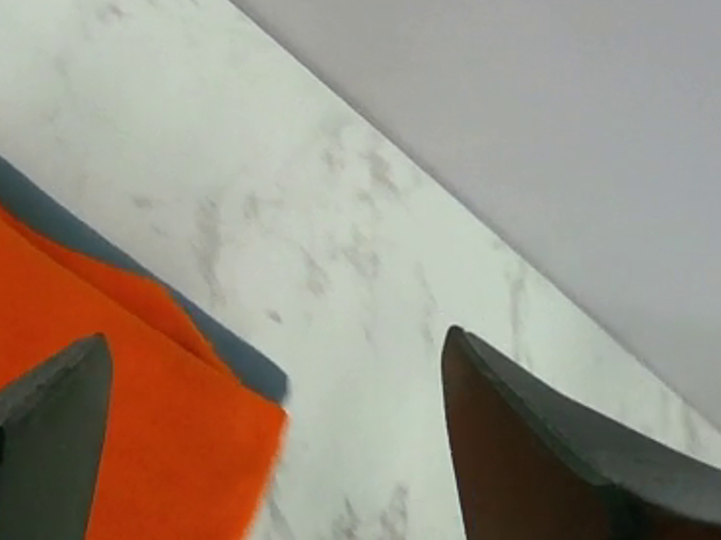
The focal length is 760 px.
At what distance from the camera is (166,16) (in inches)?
18.43

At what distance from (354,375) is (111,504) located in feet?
0.84

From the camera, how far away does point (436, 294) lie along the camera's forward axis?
577 mm

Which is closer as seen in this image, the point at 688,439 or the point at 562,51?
the point at 562,51

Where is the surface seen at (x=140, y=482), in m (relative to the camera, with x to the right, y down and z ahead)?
(-0.084, 0.081, 0.284)

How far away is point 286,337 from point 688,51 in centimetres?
28.4

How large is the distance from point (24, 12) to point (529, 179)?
357mm

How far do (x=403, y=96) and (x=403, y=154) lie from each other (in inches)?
2.25

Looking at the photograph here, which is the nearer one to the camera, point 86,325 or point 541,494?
point 541,494

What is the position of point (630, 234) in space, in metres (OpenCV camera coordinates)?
(0.196, -0.027, 0.580)

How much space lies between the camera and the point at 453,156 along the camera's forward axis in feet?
1.87

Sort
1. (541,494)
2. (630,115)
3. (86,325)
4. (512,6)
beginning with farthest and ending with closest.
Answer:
(630,115) > (512,6) > (86,325) > (541,494)

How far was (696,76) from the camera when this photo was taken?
1.455 ft

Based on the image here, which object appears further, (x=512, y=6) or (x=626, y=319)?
(x=626, y=319)

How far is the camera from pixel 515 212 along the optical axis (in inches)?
23.81

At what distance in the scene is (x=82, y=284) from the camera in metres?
0.29

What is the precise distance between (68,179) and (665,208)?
0.39m

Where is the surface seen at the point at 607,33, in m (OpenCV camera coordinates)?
(0.137, -0.132, 0.438)

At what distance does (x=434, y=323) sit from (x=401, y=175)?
0.11m

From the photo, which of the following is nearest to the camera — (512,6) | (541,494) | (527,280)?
(541,494)

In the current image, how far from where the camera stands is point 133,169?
0.44 meters

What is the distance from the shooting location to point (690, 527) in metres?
0.06

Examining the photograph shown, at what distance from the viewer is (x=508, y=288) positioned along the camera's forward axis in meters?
0.63
